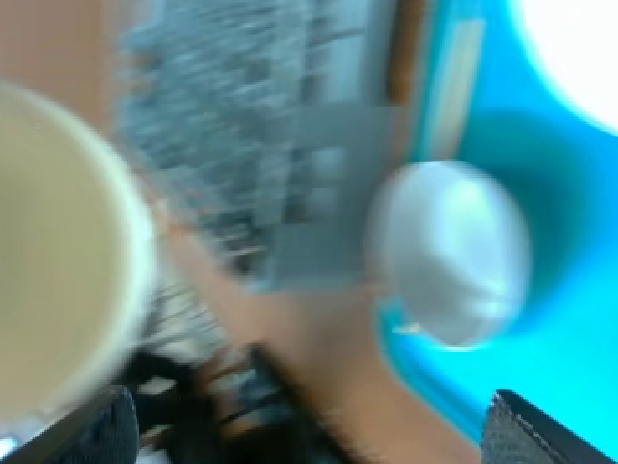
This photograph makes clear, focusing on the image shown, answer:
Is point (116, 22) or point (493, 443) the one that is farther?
point (116, 22)

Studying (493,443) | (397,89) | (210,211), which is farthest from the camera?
(210,211)

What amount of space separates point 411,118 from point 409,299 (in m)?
0.143

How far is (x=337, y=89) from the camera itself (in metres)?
0.400

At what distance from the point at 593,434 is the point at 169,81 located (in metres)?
0.644

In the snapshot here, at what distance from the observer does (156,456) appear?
0.484m

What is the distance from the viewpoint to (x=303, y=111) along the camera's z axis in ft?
1.278

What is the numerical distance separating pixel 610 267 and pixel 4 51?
848 millimetres

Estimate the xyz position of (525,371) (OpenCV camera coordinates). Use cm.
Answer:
(14.2, 9.1, 35.9)

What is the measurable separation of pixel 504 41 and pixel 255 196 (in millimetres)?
314

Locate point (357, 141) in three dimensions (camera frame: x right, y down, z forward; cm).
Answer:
(3.8, -7.1, 42.4)

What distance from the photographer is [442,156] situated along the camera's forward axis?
39.3 cm

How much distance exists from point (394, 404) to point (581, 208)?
0.246 meters

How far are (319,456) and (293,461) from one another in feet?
0.083

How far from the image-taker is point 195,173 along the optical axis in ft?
2.210

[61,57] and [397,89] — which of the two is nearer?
[397,89]

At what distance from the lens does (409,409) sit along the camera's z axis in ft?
1.517

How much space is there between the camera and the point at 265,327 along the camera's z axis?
0.678m

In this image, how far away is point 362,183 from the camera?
0.443 metres

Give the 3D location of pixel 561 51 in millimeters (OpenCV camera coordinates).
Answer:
(140, -100, 297)

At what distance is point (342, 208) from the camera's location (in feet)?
1.459

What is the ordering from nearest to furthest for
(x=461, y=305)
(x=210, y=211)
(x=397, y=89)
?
(x=461, y=305) → (x=397, y=89) → (x=210, y=211)

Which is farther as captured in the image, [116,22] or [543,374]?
[116,22]
